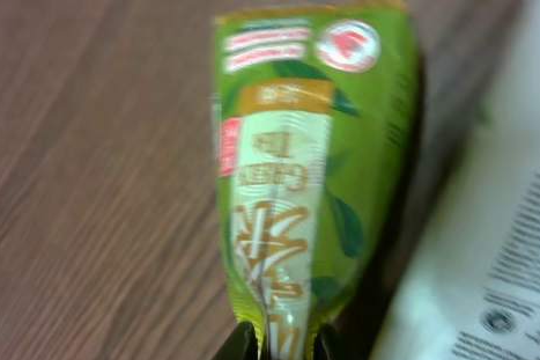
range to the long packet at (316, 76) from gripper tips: 0.068 m.
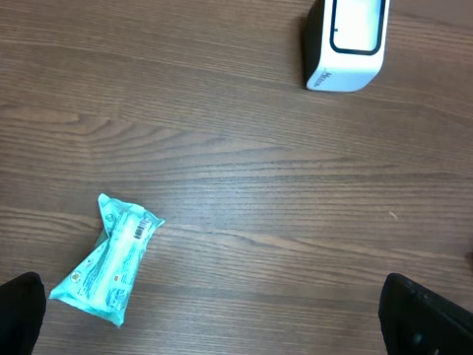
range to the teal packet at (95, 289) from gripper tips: 0.279 m.
